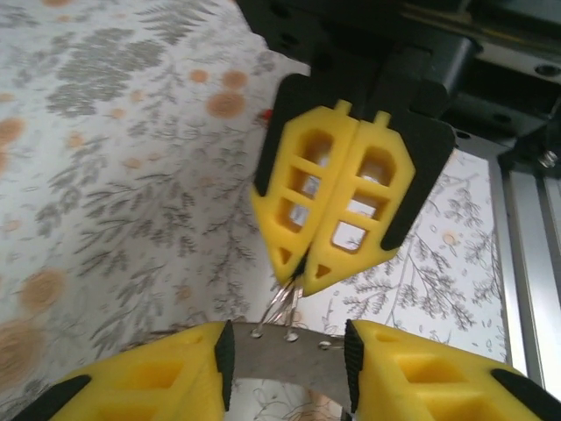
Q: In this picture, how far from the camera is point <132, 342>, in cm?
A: About 22 cm.
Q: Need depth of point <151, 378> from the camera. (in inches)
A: 3 in, roughly.
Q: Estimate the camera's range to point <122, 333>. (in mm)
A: The depth is 220 mm.
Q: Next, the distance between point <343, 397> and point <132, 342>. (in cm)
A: Somewhere around 15 cm.
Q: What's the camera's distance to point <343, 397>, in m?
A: 0.12 m, roughly.
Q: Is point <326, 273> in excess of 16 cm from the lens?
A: No.
